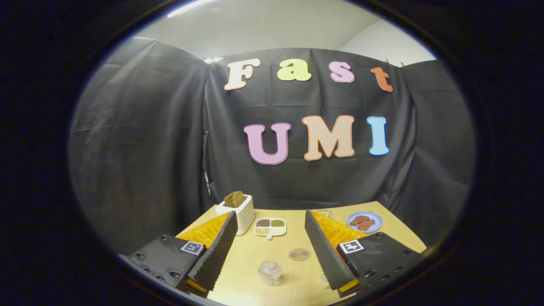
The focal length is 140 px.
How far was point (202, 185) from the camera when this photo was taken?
0.982 metres

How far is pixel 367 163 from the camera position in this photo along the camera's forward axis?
82.5 centimetres

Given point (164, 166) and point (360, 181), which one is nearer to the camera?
point (164, 166)

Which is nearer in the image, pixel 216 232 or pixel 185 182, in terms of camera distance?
pixel 216 232

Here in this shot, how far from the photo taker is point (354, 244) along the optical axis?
0.204 feet

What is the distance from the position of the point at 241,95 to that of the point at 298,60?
1.767 ft

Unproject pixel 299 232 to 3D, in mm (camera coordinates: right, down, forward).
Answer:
(114, 394, 557)

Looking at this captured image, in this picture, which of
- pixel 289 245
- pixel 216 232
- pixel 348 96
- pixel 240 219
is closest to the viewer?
pixel 216 232

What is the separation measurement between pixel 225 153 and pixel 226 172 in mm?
163

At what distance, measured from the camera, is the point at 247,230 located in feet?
1.898

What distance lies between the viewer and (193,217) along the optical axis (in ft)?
2.792

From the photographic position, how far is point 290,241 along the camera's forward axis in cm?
48.8

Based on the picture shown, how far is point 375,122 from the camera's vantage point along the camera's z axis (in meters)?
0.789

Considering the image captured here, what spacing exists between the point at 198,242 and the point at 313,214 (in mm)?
110

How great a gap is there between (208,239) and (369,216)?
0.787 metres

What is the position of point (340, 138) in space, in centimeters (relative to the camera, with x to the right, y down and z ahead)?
(42.2, -15.1, 83.2)

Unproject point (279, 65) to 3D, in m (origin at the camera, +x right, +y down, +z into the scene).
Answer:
(0.027, -0.790, 0.814)

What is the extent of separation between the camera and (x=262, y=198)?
97.1 centimetres

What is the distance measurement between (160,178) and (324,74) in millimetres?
1371

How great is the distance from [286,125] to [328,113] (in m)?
0.299

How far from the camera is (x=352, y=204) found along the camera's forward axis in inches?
33.84

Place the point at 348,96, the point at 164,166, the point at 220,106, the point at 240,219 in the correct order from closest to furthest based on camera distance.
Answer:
the point at 240,219, the point at 164,166, the point at 348,96, the point at 220,106
